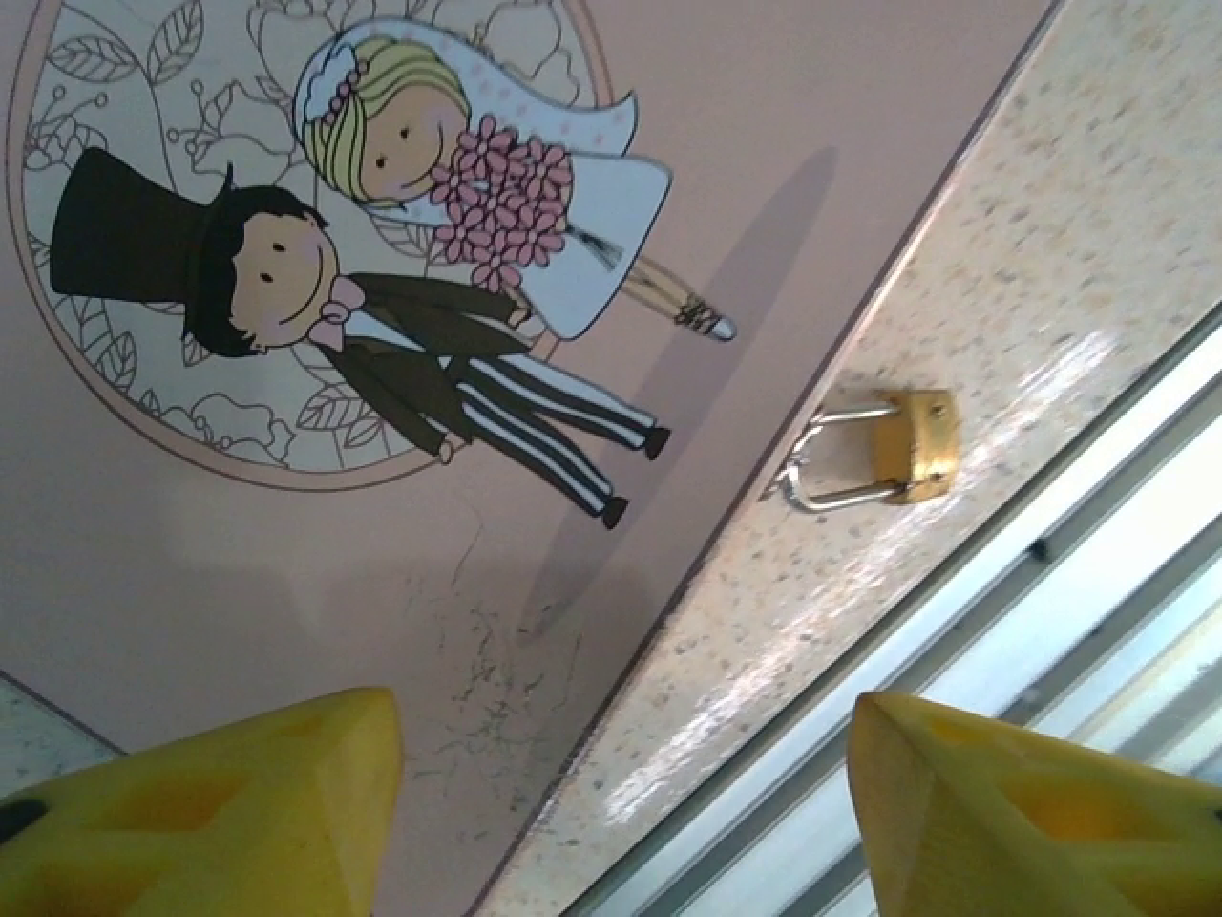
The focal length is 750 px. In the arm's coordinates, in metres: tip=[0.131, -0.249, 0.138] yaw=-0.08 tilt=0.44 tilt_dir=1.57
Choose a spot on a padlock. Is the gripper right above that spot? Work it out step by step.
Padlock: at (898, 449)
Where the gripper would land: (632, 636)
Offset right in the picture ≈ 0.068 m
Offset up in the picture ≈ 0.033 m
Picture right, in the arm's axes = (cos(yaw), sin(yaw)) = (cos(-0.08), sin(-0.08)) = (0.997, -0.080)
Picture up, in the arm's axes = (-sin(yaw), cos(yaw)) = (0.080, 0.997)
Move = offset right × picture right + offset up × picture up = 0.068 × (0.997, -0.080) + 0.033 × (0.080, 0.997) = (0.070, 0.027) m
Target = tip + move = (0.131, -0.249) + (0.070, 0.027) = (0.201, -0.222) m
Length of the move = √(0.070² + 0.027²) = 0.075 m
Lined up (within 0.02 m)? 0.075 ≥ 0.02, so no
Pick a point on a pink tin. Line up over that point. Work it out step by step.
Pink tin: at (289, 575)
Where the gripper would land: (632, 636)
Offset right in the picture ≈ -0.065 m
Offset up in the picture ≈ 0.011 m
Picture right, in the arm's axes = (cos(yaw), sin(yaw)) = (cos(-0.08), sin(-0.08)) = (0.997, -0.080)
Picture up, in the arm's axes = (-sin(yaw), cos(yaw)) = (0.080, 0.997)
Move = offset right × picture right + offset up × picture up = -0.065 × (0.997, -0.080) + 0.011 × (0.080, 0.997) = (-0.064, 0.016) m
Target = tip + move = (0.131, -0.249) + (-0.064, 0.016) = (0.067, -0.233) m
Length of the move = √((-0.064)² + 0.016²) = 0.066 m
Lined up before the move (within 0.02 m)? 0.066 ≥ 0.02, so no
